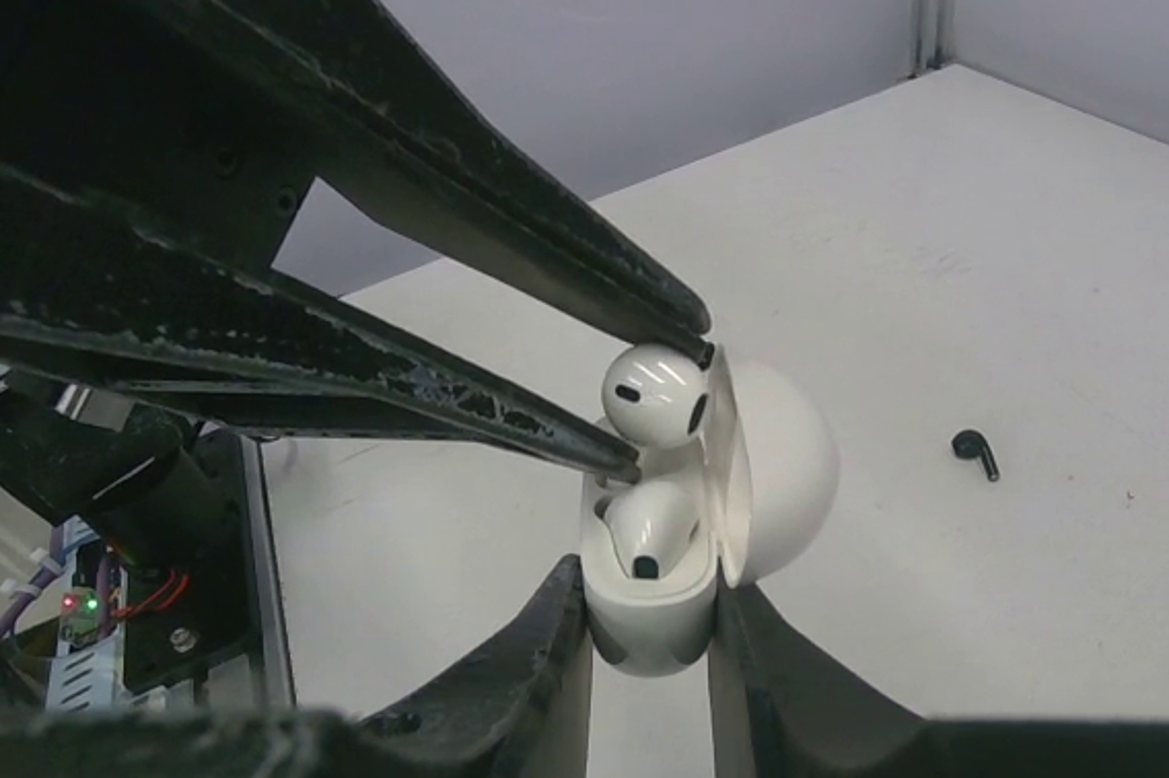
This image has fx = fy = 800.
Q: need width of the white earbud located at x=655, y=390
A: 0.6 inches
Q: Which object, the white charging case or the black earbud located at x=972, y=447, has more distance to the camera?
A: The black earbud
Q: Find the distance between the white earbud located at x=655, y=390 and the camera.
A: 4.6 inches
